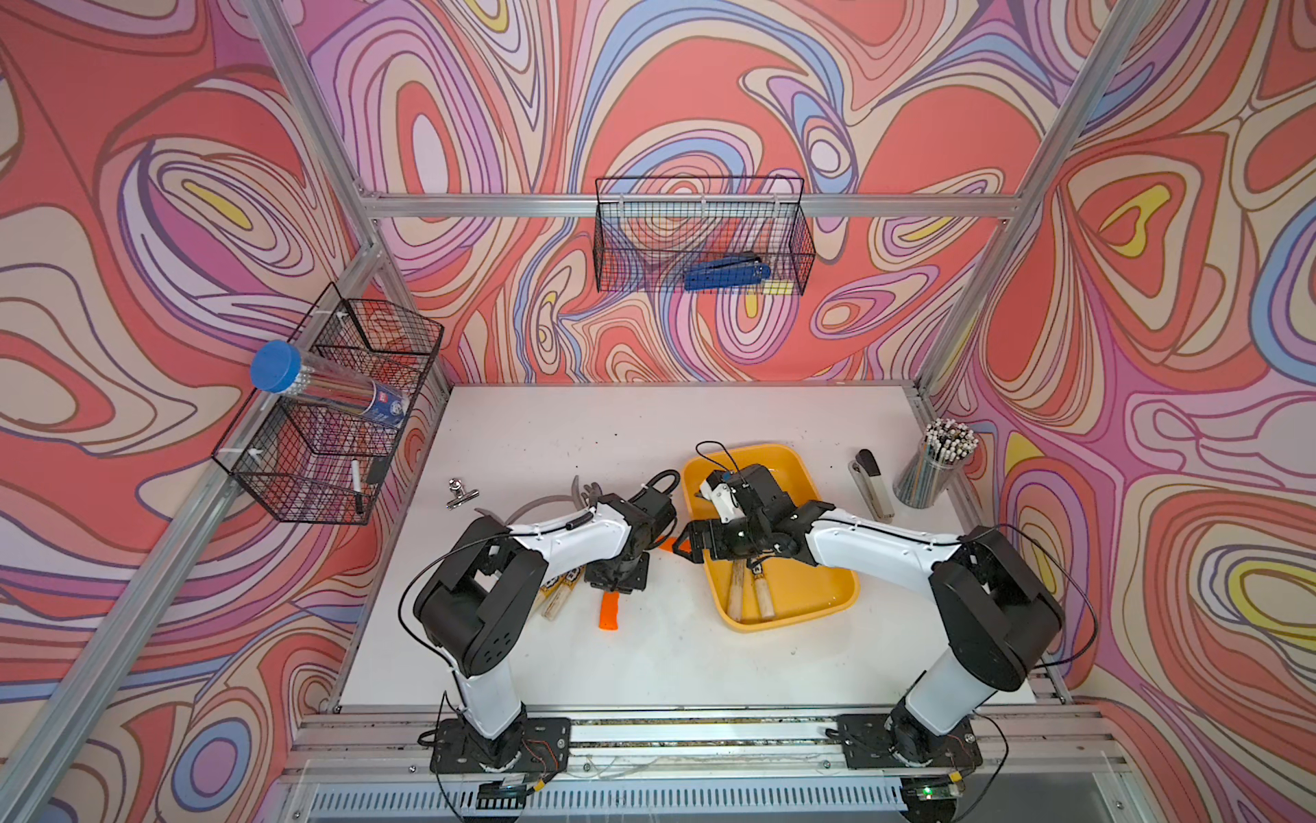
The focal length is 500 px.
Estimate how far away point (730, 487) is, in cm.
73.4
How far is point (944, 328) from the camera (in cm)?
115.5
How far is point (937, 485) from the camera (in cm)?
96.7
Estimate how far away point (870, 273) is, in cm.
104.2
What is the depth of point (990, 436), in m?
1.023
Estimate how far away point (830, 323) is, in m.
1.150
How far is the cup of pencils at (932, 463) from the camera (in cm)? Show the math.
Actual size ≈ 20.2 cm
Edges: (902, 504), (963, 422)
Size in the image = √((963 − 902)² + (504 − 422)²) = 102 px
Distance = focal length × actual size ÷ size in the image = 500 × 20.2 ÷ 102 = 99.0 cm
